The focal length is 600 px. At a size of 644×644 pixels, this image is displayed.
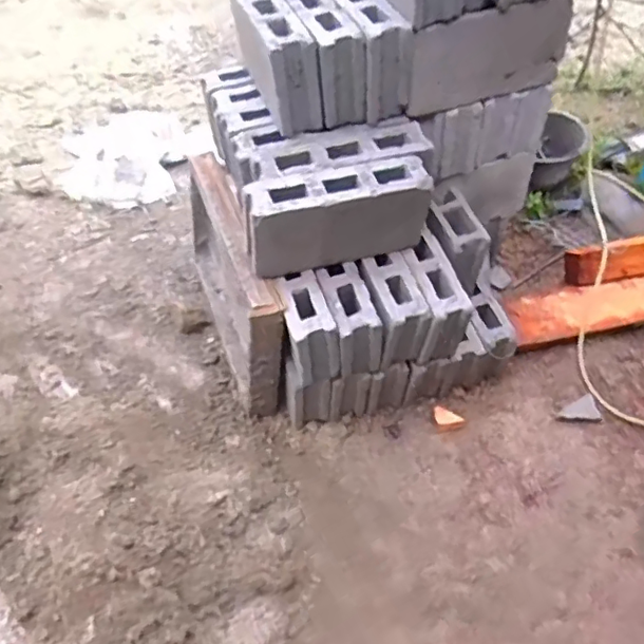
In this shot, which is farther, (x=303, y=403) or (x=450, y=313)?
(x=303, y=403)

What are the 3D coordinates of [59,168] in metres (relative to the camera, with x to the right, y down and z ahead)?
(-1.054, -0.617, 2.408)

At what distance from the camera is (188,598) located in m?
1.247

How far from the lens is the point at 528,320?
1753mm

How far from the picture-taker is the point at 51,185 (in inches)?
90.58

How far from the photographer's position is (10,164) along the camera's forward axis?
8.060 ft

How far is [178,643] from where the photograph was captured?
1187mm

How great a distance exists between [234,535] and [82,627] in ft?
1.172

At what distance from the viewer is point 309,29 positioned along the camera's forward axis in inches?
48.58

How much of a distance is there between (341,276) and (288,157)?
0.937ft

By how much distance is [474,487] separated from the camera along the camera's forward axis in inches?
59.78

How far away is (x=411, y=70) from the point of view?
1.300 metres

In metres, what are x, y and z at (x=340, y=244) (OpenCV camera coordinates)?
(0.043, -0.179, 1.387)

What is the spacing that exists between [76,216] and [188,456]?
1.120 m

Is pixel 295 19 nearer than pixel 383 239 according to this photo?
Yes

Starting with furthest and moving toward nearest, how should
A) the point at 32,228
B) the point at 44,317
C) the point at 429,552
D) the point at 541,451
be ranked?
the point at 32,228, the point at 44,317, the point at 541,451, the point at 429,552

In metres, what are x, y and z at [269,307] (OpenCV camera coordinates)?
(-0.112, -0.031, 1.288)

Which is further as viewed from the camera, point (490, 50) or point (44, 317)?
point (44, 317)

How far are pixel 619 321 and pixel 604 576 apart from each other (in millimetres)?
735

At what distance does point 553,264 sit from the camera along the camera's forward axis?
6.266 feet

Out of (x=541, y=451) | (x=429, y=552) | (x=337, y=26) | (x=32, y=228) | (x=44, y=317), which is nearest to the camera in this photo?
(x=337, y=26)

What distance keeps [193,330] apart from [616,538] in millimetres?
1231

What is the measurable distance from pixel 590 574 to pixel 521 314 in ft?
2.330
